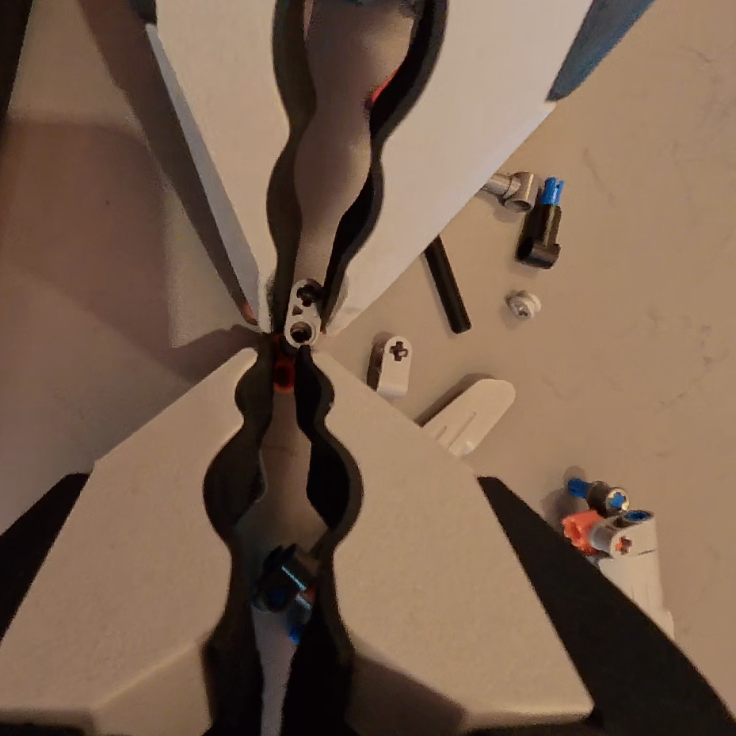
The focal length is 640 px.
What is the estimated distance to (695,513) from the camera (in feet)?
0.656

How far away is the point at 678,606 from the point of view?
0.641 feet

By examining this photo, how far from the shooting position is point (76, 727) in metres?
0.056

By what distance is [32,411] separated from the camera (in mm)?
136

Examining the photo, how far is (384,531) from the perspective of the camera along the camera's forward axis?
0.084m

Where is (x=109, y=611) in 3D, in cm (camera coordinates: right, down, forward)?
(-3.0, 2.8, 6.8)

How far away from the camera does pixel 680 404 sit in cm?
20.1

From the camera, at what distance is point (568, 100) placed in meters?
0.194

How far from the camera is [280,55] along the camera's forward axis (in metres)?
0.102

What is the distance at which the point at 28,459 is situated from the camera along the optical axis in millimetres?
135
